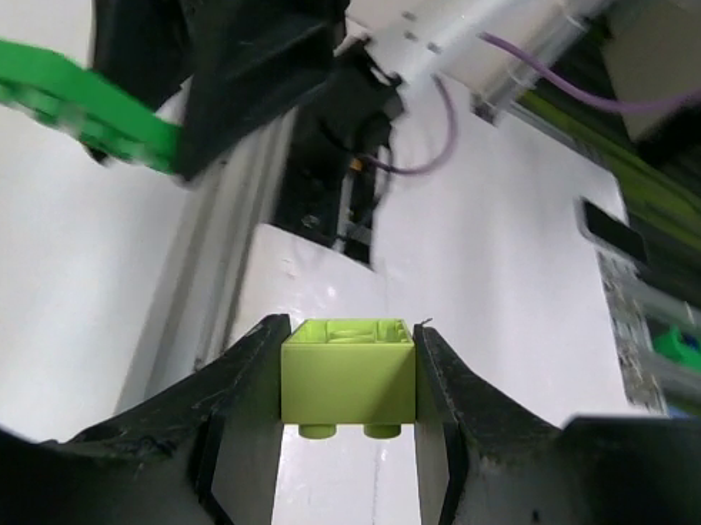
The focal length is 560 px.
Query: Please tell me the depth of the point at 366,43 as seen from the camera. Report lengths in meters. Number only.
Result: 0.483
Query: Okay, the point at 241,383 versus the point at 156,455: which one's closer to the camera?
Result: point at 156,455
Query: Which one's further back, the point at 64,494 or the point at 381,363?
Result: point at 381,363
